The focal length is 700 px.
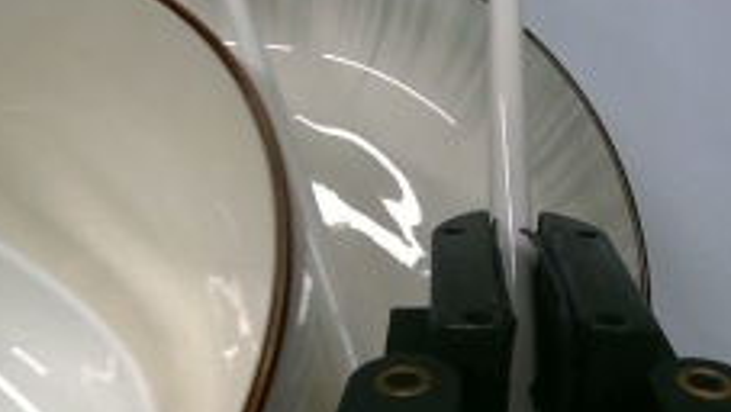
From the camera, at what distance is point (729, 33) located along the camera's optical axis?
0.185m

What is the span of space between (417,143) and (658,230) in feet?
0.202

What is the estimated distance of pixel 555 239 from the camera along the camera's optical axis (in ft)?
0.304

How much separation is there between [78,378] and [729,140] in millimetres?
156

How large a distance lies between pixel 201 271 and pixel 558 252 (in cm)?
7.7

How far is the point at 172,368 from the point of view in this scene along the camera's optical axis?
0.137 m

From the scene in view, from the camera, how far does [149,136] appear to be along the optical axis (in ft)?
0.432

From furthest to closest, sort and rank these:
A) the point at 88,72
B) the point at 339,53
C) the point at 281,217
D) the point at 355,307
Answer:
the point at 339,53, the point at 355,307, the point at 88,72, the point at 281,217

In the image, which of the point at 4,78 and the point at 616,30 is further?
the point at 616,30

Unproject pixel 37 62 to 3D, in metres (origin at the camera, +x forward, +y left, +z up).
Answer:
(0.129, 0.055, 0.024)

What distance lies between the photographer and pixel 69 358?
0.415 ft

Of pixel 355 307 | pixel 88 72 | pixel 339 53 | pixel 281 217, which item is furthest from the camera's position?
pixel 339 53

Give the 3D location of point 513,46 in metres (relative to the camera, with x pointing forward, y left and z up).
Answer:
(0.108, -0.023, 0.025)

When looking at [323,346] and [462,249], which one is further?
[323,346]

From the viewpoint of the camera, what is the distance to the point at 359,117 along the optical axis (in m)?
0.171

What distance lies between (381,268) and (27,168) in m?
0.072

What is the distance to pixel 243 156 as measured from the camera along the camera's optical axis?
0.337ft

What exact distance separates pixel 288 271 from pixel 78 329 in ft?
0.200

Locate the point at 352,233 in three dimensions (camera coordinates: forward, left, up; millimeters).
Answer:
(160, 2, -6)

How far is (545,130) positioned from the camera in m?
0.147

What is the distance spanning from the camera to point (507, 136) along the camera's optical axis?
0.102 m

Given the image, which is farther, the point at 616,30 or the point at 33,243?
the point at 616,30

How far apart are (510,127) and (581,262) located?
2.5cm
